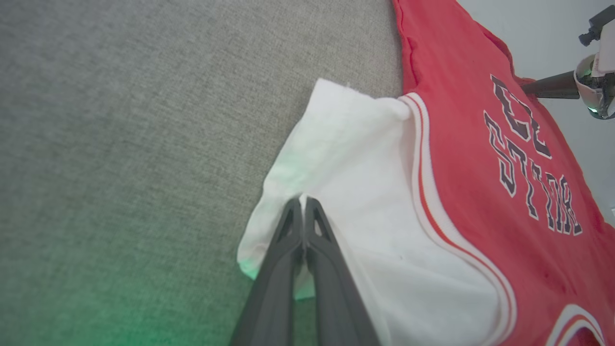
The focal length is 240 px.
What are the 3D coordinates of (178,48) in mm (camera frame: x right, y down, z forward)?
(-50, -46, 91)

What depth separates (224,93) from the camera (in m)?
0.09

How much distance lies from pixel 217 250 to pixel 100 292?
0.04 m

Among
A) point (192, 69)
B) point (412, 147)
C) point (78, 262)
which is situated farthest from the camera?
point (412, 147)

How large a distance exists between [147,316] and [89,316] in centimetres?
1.6

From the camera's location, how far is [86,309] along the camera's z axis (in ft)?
0.21

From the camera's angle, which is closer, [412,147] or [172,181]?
[172,181]

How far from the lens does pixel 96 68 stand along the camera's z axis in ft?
0.26

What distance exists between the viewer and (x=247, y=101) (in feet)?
0.32

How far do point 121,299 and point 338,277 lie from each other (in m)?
0.07

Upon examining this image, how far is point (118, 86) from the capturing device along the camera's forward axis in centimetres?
8.0

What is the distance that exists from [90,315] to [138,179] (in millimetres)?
42

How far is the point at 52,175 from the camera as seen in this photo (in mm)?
68

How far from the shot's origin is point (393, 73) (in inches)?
5.42

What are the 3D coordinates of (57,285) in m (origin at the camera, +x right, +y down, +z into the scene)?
(-0.072, 0.035, 0.064)

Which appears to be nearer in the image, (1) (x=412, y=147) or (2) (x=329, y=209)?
(2) (x=329, y=209)

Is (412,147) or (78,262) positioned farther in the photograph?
(412,147)

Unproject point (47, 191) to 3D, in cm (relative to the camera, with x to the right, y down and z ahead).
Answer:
(-7.8, 0.8, 6.7)

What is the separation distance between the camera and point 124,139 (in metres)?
0.08

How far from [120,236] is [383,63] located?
0.14 meters

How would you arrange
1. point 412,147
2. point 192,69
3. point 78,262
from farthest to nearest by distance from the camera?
point 412,147 > point 192,69 > point 78,262

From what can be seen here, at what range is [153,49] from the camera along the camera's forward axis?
0.09 metres

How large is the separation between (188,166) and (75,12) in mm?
70
